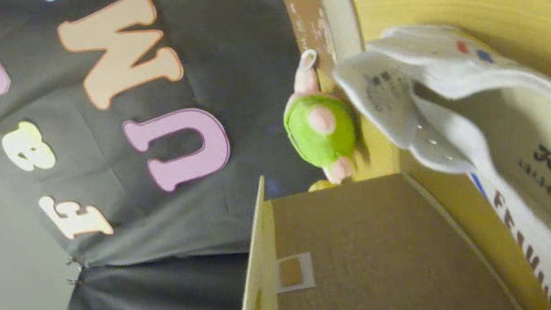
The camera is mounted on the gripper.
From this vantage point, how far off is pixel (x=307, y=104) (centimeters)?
It's roughly 45.8cm from the lens.

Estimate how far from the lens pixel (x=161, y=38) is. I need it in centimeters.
Maybe 74.5cm.

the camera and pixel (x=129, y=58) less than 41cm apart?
no

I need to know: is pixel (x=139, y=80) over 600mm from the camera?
yes

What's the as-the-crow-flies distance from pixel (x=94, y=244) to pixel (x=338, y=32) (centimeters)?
~135.9cm

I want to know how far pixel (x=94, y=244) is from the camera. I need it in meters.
It's about 1.133m away.

